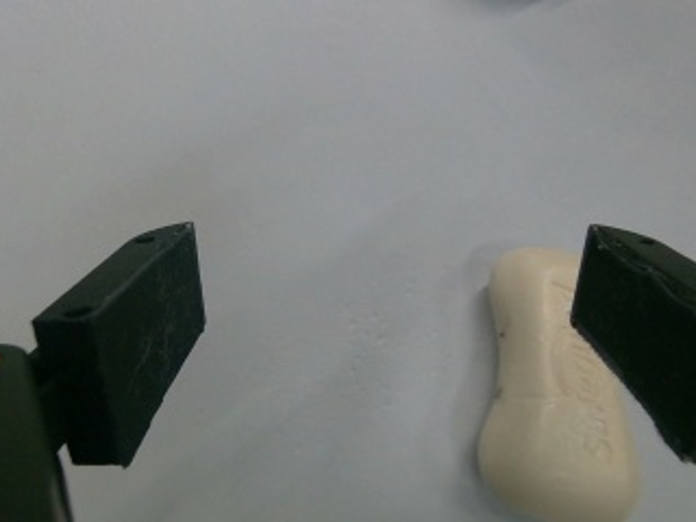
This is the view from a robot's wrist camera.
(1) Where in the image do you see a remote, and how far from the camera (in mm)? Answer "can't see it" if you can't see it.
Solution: can't see it
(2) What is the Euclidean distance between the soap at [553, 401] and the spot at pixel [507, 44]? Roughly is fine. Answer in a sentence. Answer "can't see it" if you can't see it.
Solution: The real-world distance between the soap at [553, 401] and the spot at pixel [507, 44] is approximately 199 millimetres.
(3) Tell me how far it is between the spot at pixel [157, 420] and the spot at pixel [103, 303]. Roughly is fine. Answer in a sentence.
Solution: The distance from the spot at pixel [157, 420] to the spot at pixel [103, 303] is 107 millimetres.
